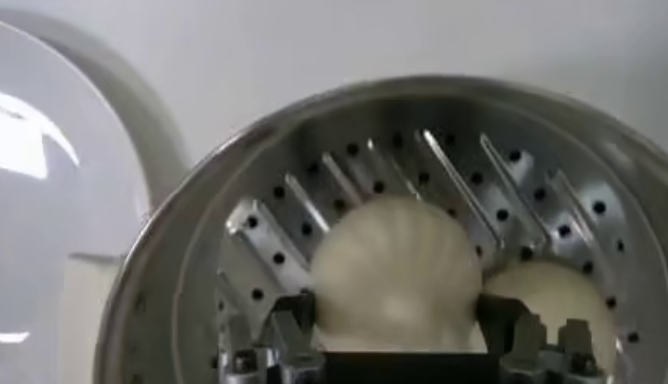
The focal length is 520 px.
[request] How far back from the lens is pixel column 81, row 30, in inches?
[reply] 16.9 in.
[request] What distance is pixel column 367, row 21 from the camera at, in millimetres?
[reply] 408 mm.
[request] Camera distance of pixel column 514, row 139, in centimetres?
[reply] 26.1 cm.
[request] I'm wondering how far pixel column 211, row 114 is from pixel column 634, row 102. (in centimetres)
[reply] 34.5 cm.
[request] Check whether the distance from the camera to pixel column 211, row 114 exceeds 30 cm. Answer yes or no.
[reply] Yes.
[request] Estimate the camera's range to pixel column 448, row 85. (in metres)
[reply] 0.195 m.
